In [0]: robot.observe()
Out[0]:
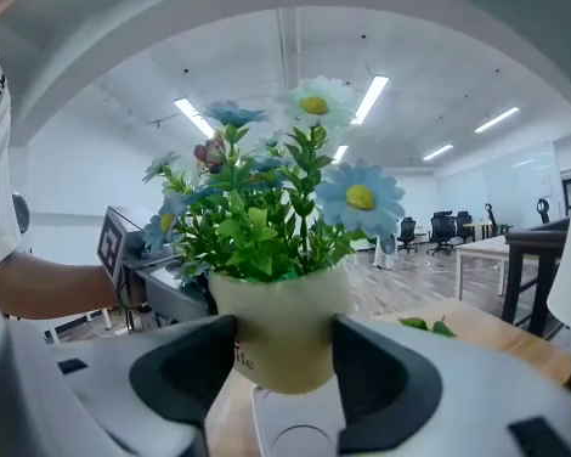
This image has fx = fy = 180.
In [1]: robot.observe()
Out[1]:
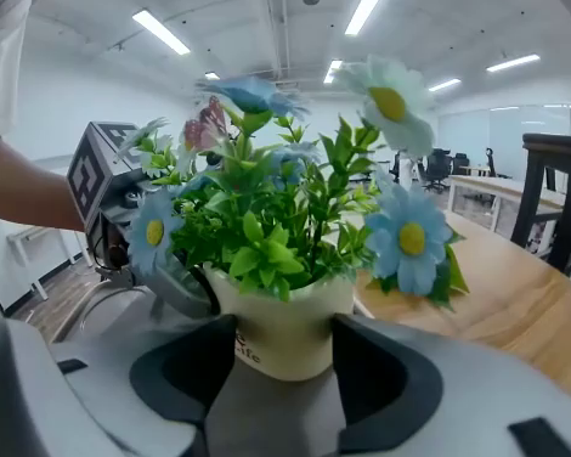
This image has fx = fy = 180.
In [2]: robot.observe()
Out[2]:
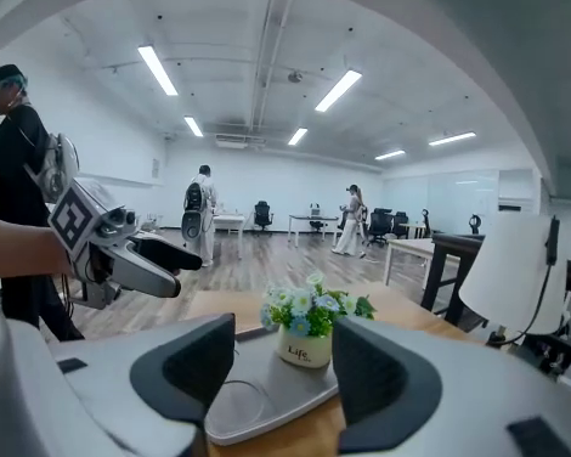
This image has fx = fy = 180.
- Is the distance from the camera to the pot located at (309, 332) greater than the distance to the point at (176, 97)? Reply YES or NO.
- NO
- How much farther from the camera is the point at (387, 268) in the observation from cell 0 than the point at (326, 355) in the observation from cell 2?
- 10.6 ft
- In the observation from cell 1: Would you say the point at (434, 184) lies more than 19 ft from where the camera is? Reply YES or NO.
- NO
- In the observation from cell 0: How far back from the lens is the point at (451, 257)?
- 11.4 ft
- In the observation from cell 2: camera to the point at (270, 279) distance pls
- 8.3 ft
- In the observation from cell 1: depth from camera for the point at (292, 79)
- 13.0 ft
